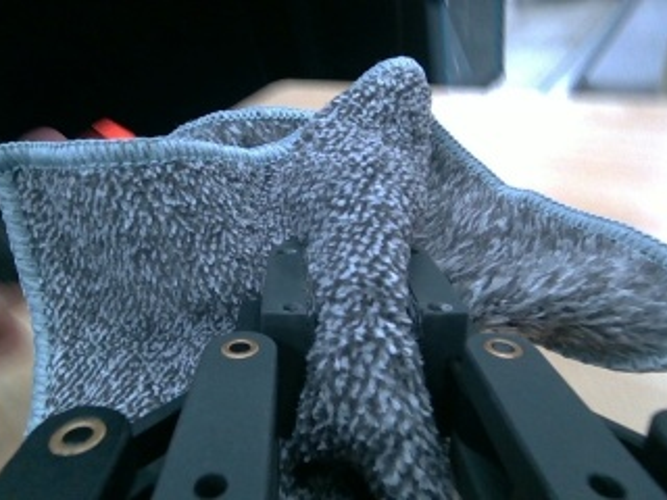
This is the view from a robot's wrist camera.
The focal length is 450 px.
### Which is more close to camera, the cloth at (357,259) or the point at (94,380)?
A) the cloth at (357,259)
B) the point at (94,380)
A

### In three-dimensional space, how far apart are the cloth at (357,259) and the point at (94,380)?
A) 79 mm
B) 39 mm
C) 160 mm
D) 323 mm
A

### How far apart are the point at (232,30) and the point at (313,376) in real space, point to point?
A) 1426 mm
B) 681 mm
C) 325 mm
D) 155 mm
A

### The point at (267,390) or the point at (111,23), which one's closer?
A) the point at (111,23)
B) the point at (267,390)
B

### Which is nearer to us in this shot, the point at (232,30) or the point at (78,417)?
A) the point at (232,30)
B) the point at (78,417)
B

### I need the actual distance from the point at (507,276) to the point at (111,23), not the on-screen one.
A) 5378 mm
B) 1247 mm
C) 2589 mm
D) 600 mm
B

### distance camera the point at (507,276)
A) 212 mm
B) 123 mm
B

